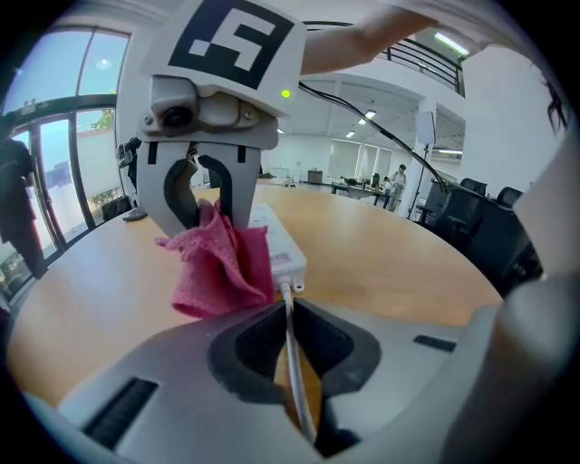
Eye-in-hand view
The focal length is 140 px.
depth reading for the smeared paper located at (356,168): Not in frame
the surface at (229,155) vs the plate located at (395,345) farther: Not found
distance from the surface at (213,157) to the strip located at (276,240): 107 mm
